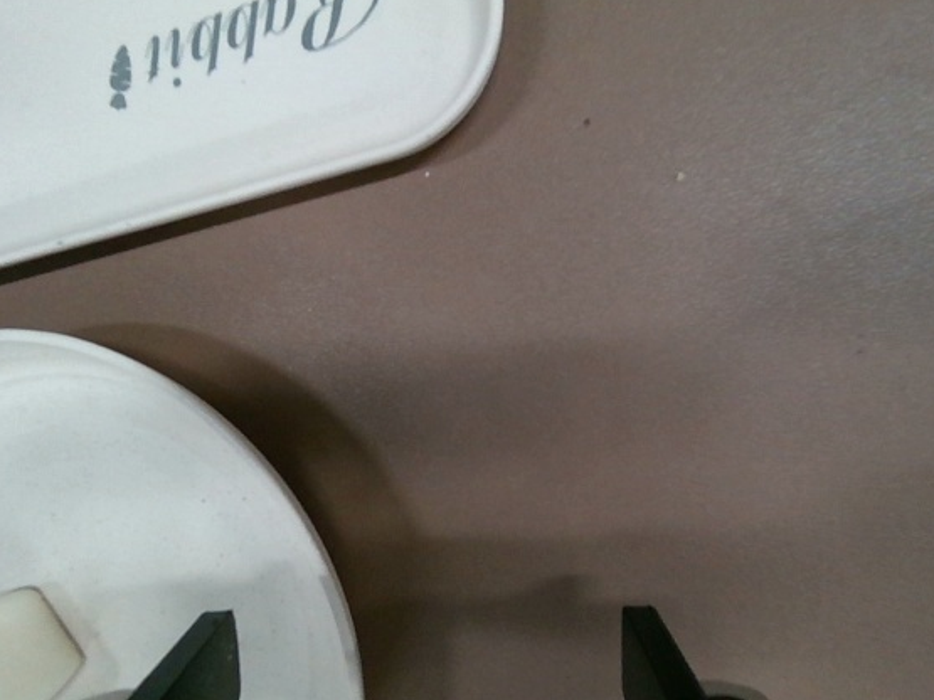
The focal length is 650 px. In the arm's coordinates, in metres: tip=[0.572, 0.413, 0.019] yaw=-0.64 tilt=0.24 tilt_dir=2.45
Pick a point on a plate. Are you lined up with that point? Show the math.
Plate: pixel (90, 482)
Spot straight below the gripper: (449, 590)
Gap right in the image ≈ -0.110 m
Gap up in the image ≈ 0.028 m
Image right, in the arm's axes = (cos(yaw), sin(yaw)) = (cos(-0.64), sin(-0.64)) = (0.802, -0.597)
Image up, in the arm's axes = (-sin(yaw), cos(yaw)) = (0.597, 0.802)
Move = gap right × image right + gap up × image up = -0.110 × (0.802, -0.597) + 0.028 × (0.597, 0.802) = (-0.072, 0.088) m
Target = tip + move = (0.572, 0.413) + (-0.072, 0.088) = (0.500, 0.501) m
Distance to move = √((-0.072)² + 0.088²) = 0.114 m
Lined up (within 0.02 m)? 0.114 ≥ 0.02, so no
